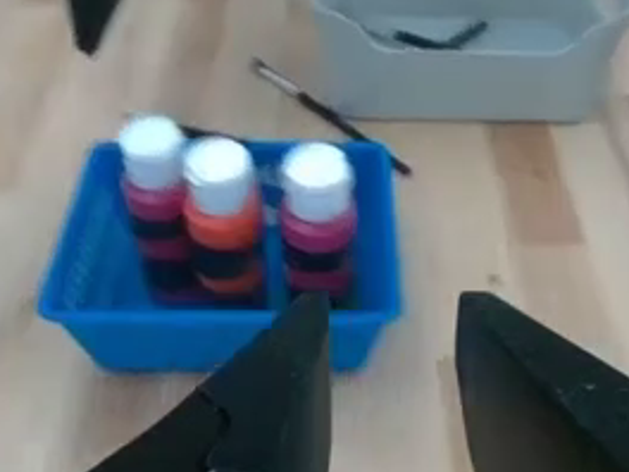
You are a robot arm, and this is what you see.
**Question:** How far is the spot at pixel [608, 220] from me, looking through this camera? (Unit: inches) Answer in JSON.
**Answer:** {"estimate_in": 17.2}

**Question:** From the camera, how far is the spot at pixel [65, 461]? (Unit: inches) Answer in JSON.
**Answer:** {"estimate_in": 13.4}

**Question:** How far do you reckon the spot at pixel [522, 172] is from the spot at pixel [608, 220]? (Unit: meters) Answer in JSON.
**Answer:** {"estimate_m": 0.058}

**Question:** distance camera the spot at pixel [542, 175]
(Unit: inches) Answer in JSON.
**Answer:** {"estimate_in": 18.3}

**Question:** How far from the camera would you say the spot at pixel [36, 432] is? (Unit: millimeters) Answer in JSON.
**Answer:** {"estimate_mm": 352}

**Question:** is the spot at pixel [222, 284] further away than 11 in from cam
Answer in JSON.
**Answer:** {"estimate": true}

